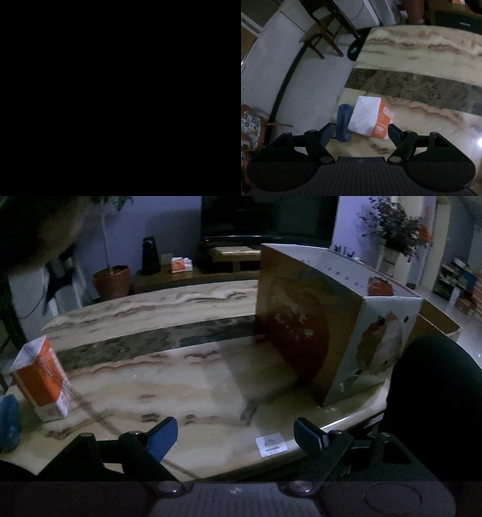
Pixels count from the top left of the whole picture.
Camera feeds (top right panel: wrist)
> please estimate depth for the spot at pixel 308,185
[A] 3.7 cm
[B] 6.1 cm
A
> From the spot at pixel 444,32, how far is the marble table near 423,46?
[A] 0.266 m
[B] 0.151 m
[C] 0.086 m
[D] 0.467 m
B
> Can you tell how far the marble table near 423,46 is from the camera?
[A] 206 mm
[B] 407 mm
B
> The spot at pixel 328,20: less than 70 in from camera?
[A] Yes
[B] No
A
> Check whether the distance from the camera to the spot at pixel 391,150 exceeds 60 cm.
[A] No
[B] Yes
A
